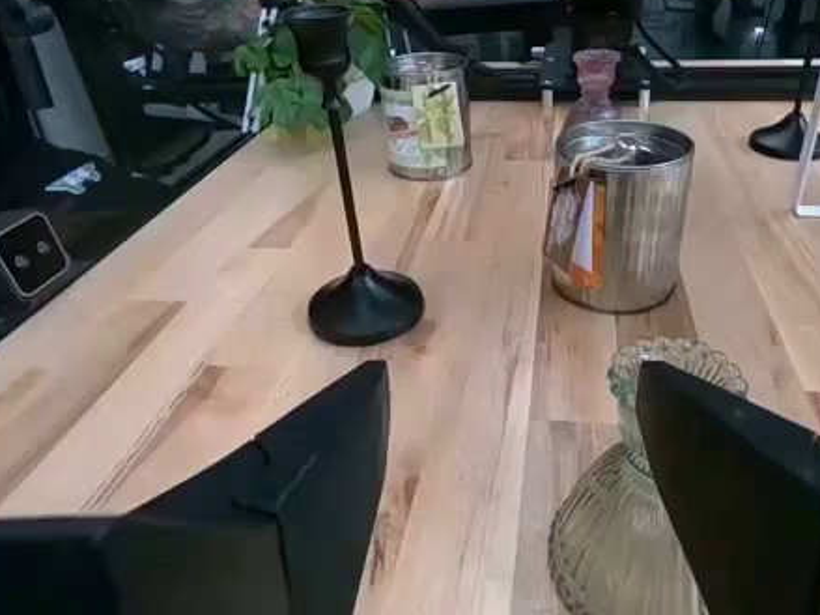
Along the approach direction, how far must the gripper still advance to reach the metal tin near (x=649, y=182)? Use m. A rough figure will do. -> 0.21 meters
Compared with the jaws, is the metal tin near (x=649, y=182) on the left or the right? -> right
